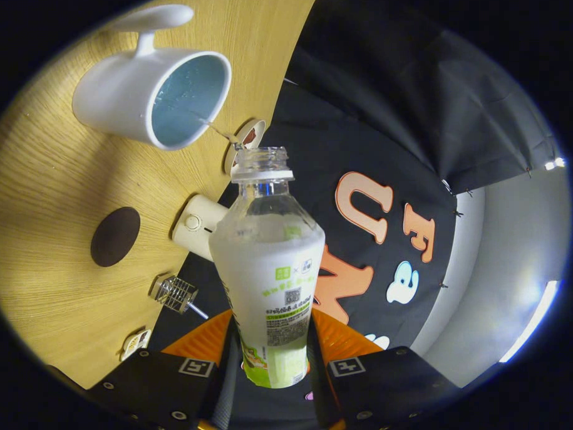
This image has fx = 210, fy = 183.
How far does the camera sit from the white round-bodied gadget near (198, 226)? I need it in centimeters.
Roughly 40.0 cm.

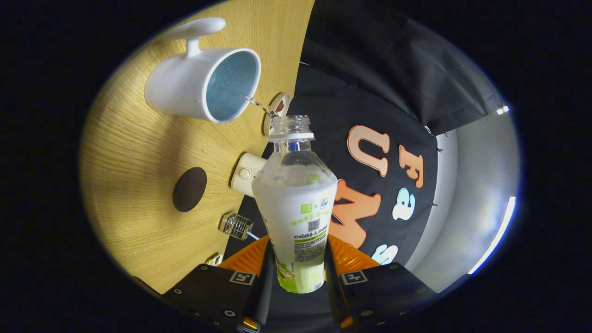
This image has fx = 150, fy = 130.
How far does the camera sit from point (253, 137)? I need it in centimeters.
Roughly 49.0 cm.

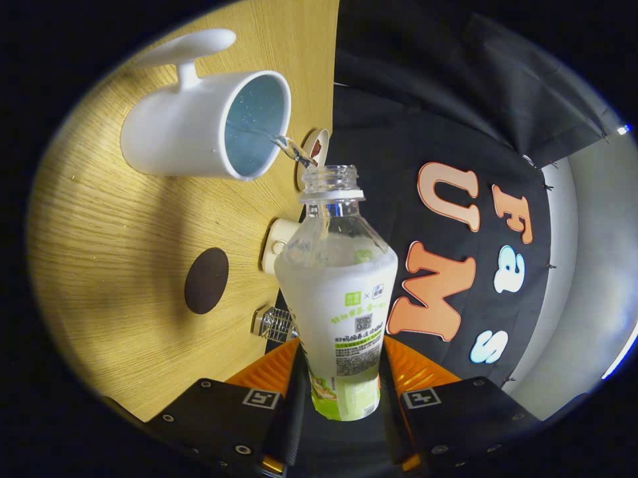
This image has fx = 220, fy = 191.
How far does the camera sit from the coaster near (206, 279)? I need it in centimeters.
Roughly 26.2 cm.

